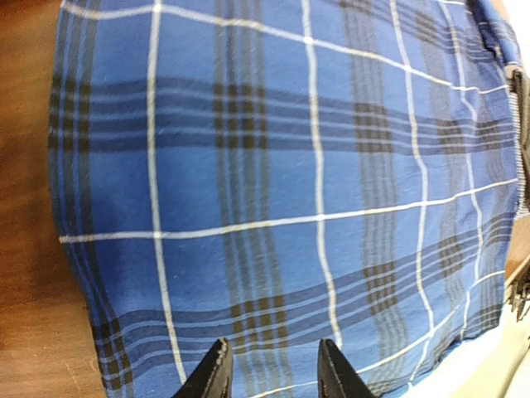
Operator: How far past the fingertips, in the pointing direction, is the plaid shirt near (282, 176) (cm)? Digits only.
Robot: 9.8
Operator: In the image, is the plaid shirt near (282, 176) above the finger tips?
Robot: yes
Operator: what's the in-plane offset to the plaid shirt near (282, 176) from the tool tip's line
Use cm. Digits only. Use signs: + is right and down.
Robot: [0.4, -3.5]
